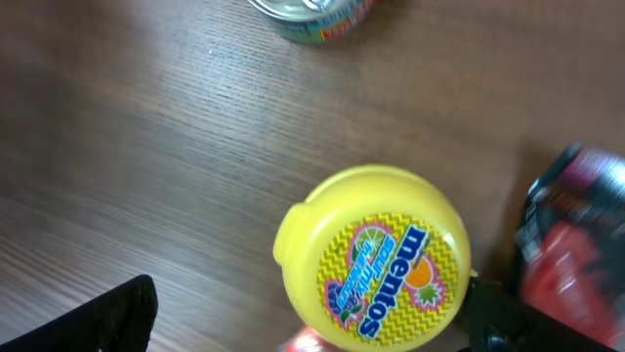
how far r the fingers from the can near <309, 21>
12.1 cm
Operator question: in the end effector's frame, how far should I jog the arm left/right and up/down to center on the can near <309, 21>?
left: 0.1 cm, up: 7.5 cm
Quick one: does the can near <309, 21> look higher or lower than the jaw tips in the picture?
higher
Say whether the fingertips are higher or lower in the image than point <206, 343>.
higher
